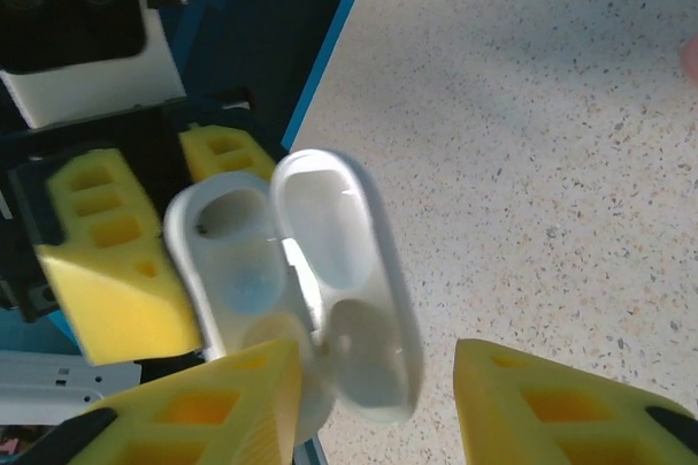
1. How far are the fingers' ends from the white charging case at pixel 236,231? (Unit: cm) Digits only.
4.2
